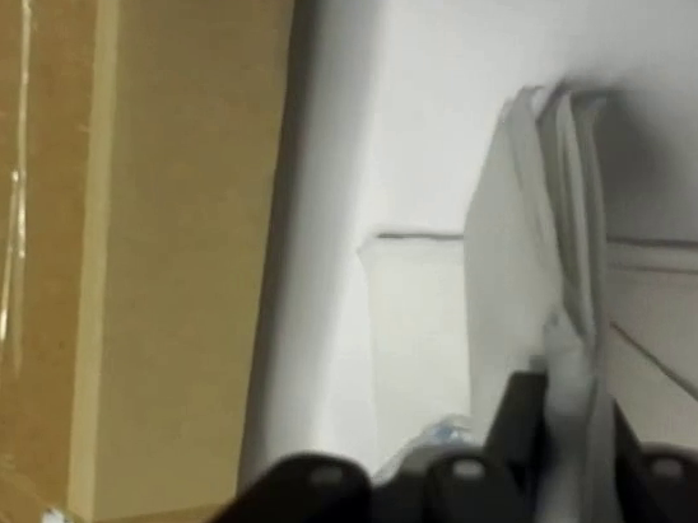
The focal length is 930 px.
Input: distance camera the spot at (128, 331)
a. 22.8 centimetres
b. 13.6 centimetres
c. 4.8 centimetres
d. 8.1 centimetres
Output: a
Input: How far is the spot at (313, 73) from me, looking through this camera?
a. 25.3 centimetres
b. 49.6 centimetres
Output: a
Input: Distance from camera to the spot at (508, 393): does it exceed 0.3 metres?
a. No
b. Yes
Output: a
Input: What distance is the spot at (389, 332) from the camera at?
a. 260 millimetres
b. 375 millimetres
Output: a
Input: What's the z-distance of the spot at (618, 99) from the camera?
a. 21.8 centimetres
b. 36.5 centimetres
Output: a
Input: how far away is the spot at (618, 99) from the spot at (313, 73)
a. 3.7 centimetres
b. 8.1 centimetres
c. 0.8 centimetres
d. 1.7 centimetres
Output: b
